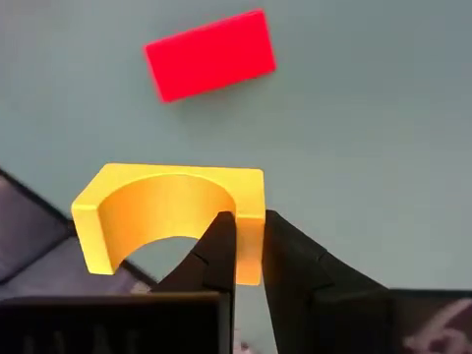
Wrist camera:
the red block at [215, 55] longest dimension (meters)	0.059
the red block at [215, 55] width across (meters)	0.029
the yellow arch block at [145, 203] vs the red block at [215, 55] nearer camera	yellow arch block
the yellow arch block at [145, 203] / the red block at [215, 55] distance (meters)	0.081
